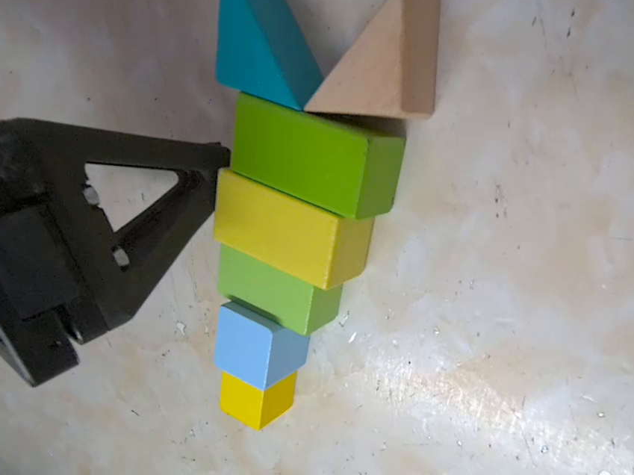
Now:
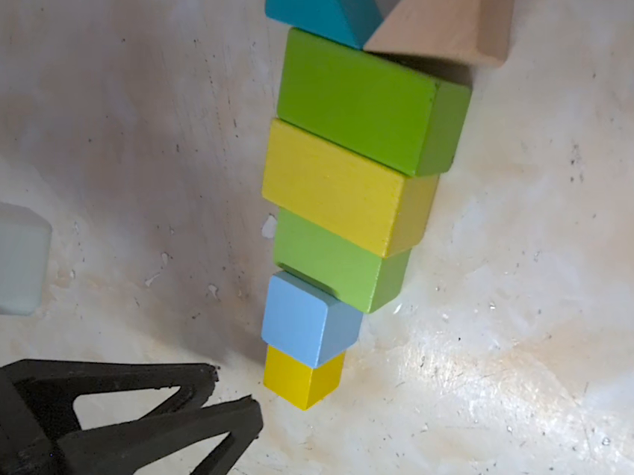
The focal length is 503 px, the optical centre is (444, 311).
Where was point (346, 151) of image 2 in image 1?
[294, 200]
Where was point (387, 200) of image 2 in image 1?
[325, 238]
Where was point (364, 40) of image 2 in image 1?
[304, 102]
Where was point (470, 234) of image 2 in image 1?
[413, 266]
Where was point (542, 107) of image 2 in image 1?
[467, 153]
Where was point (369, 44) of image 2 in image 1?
[308, 105]
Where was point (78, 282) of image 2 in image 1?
hidden
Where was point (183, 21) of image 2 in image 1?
[144, 82]
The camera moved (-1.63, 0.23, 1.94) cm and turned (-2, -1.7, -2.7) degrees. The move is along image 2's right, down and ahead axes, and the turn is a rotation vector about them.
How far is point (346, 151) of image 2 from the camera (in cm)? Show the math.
Match in image 1: (294, 200)
Lens distortion: small, but non-square pixels can throw off triangulation
Depth by eye ≈ 17.7 cm
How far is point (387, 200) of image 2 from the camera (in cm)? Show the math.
Match in image 1: (325, 238)
Lens distortion: small, but non-square pixels can throw off triangulation
Depth by eye ≈ 17.5 cm
